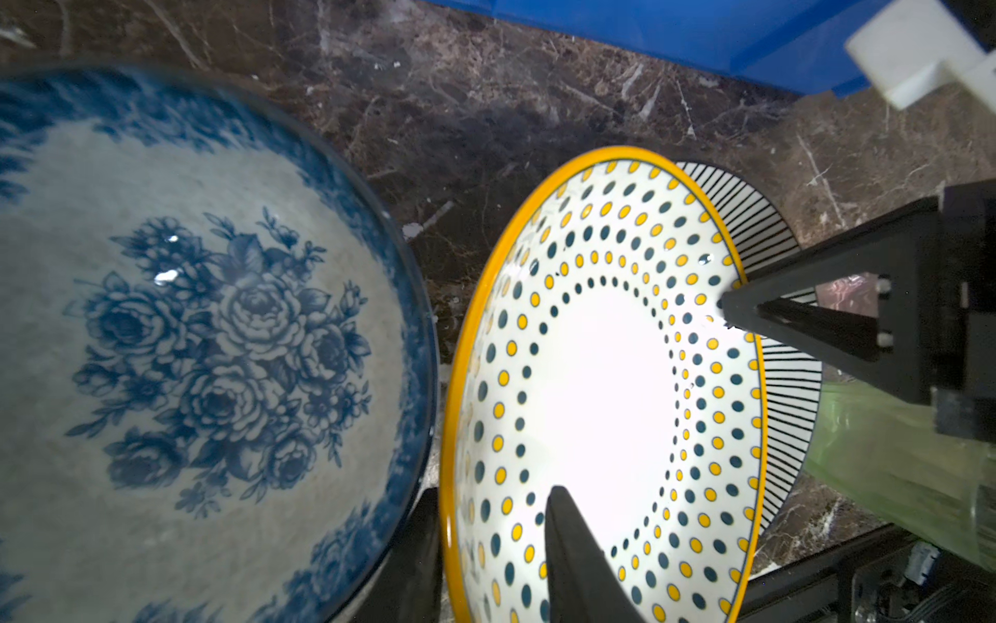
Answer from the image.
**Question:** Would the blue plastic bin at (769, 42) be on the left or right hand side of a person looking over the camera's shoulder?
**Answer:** right

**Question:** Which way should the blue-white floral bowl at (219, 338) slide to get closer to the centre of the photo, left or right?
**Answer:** right

